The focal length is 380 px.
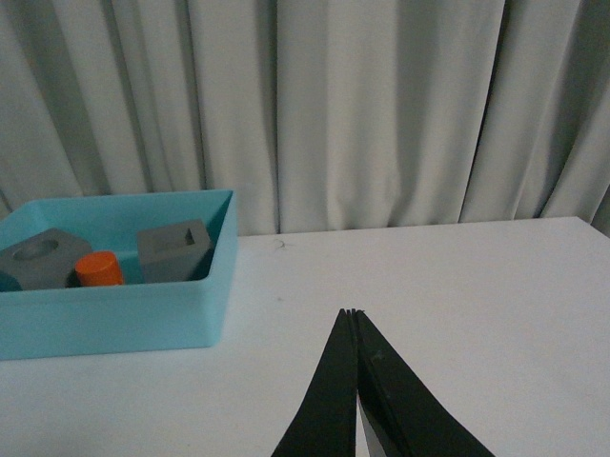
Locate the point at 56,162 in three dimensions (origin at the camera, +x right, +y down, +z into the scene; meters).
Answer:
(-0.375, -0.107, 0.566)

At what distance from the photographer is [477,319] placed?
47.6 cm

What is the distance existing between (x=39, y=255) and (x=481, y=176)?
664mm

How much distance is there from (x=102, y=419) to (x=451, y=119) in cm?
57.7

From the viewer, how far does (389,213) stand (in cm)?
68.1

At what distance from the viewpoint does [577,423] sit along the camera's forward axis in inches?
14.02

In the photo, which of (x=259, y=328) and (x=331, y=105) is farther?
(x=331, y=105)

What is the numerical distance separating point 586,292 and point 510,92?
298 mm

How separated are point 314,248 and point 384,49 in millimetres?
313

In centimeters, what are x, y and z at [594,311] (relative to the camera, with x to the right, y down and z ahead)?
(37.0, 10.1, 48.1)

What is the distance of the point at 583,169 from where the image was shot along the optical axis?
624 mm

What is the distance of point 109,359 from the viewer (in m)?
0.436

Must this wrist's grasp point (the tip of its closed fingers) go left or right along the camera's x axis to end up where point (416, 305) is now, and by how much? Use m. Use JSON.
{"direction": "right", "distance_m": 0.140}

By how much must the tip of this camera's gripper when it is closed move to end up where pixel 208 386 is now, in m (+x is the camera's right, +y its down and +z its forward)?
(-0.111, 0.140, 0.301)

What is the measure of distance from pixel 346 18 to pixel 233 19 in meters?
0.144

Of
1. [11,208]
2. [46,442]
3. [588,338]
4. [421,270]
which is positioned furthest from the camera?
[11,208]

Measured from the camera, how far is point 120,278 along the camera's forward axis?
1.545 feet

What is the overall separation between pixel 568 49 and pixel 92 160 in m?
0.716

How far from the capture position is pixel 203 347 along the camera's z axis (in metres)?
0.445

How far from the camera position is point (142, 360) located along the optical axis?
43.3cm

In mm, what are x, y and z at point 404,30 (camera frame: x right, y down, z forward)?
(133, -272, 506)

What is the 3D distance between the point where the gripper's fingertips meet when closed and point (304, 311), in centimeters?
40.5

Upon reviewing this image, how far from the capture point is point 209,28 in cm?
47.3

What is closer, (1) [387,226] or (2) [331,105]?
(2) [331,105]

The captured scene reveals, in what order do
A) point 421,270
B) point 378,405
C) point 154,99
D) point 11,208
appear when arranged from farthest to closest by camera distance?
1. point 11,208
2. point 421,270
3. point 154,99
4. point 378,405

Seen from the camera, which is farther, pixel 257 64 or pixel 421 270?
pixel 421 270

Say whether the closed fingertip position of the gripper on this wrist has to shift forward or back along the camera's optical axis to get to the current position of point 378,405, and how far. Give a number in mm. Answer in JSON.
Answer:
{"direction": "back", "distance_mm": 29}
